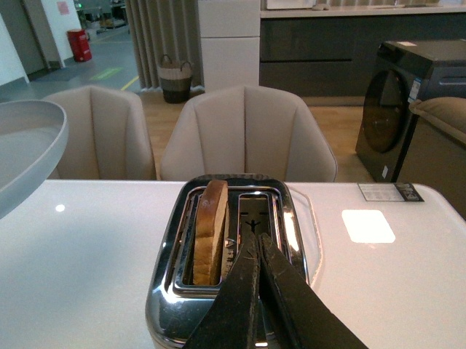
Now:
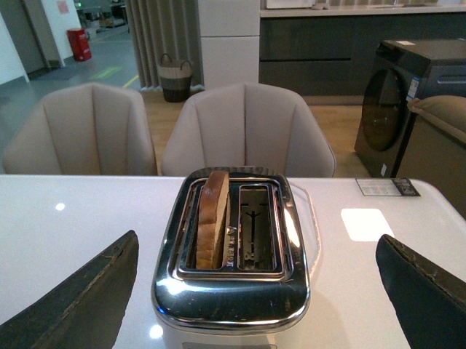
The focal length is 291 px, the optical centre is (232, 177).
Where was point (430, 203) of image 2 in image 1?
[434, 208]
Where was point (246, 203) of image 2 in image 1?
[245, 212]
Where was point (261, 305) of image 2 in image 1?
[261, 325]
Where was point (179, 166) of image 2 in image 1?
[178, 169]
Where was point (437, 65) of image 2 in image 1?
[438, 66]
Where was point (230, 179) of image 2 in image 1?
[229, 187]
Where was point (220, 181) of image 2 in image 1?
[218, 192]
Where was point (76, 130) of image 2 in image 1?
[73, 133]
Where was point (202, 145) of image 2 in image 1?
[202, 149]
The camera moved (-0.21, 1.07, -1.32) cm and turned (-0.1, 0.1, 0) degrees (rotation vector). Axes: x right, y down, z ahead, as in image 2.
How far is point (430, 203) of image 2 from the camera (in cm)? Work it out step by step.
Match in image 1: (434, 208)
Lens distortion: small
Without the rotation = (434, 208) rotated by (0.1, -0.1, 0) degrees = (433, 207)
Shift in y = 207 - 203 = 4 px, too small to triangulate
Depth: about 68.0 cm
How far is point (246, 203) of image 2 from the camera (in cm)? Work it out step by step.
Match in image 1: (245, 212)
Lens distortion: small
Without the rotation = (245, 212) rotated by (0.1, -0.1, 0) degrees = (244, 211)
Shift in y = 211 - 203 = 8 px, too small to triangulate
Depth: about 42.1 cm
